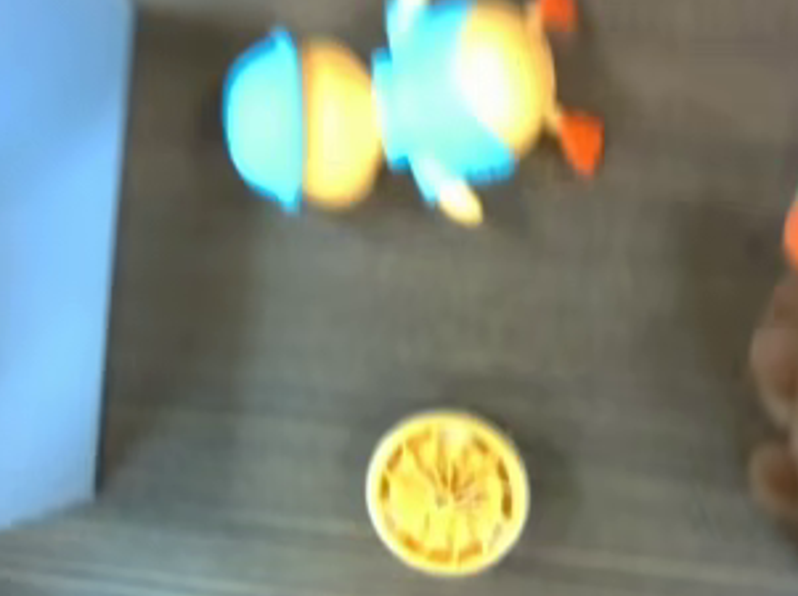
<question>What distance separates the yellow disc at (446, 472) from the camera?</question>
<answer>27.2 centimeters</answer>
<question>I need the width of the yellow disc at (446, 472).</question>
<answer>5.0 centimeters</answer>
